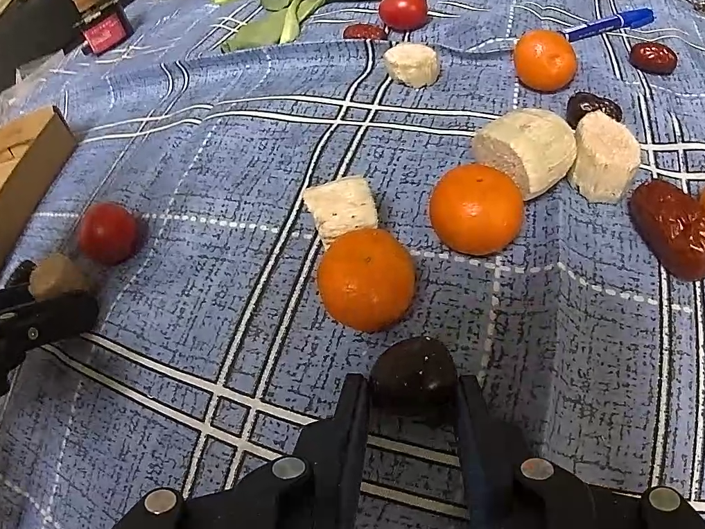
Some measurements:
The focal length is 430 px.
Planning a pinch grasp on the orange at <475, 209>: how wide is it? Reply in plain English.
32 millimeters
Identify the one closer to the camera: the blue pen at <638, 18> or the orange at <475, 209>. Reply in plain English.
The orange, I think.
